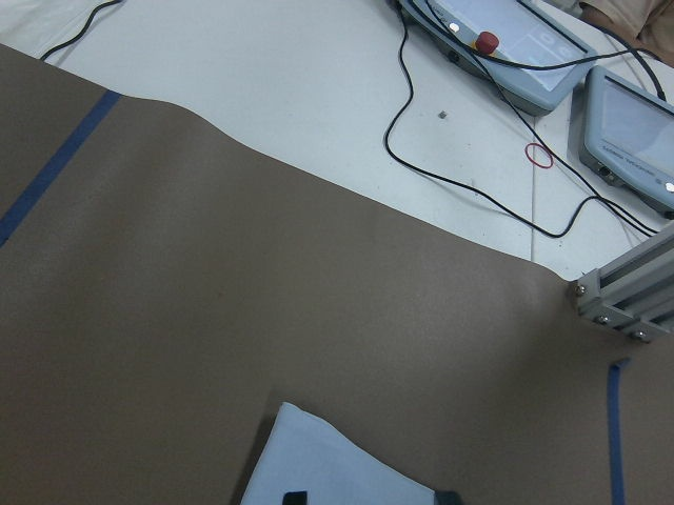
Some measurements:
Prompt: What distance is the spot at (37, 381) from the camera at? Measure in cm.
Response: 23.5 centimetres

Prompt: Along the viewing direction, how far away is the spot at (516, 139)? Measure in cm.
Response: 64.2 centimetres

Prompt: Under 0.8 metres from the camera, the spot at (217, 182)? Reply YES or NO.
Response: YES

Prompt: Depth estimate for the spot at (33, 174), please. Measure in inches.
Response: 11.3 inches

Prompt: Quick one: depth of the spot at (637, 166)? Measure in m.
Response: 0.647 metres

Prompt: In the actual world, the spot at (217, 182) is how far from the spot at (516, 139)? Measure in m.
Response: 0.458 metres

